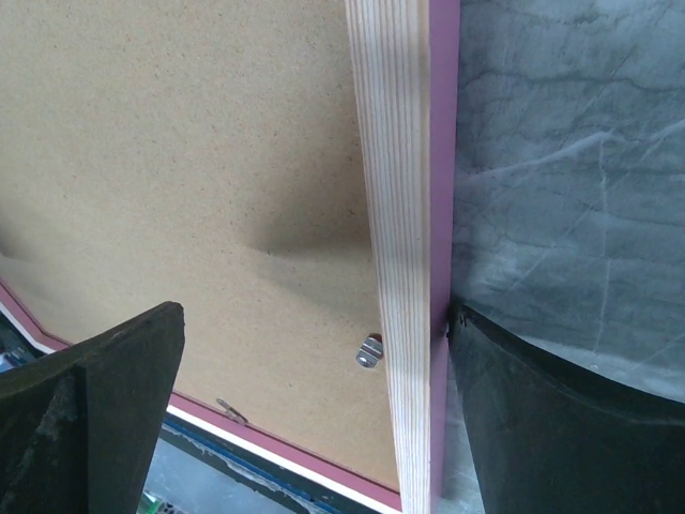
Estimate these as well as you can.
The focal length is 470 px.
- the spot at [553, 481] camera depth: 79 mm.
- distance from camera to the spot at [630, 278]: 116 mm.
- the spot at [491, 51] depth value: 96 mm.
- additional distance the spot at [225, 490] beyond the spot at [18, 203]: 233 mm.
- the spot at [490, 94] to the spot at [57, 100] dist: 157 mm.
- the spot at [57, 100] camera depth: 170 mm.
